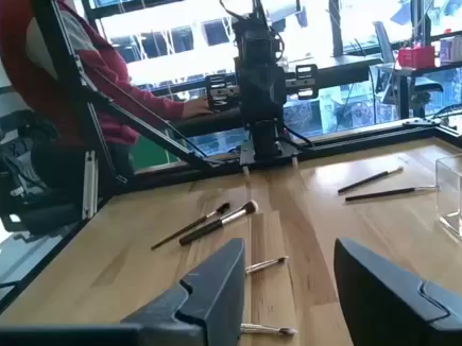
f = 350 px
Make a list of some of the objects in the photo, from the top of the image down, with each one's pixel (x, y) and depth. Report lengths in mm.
1. black office chair: [423, 85], 2912 mm
2. makeup brush: [251, 207], 561 mm
3. makeup brush: [245, 328], 325 mm

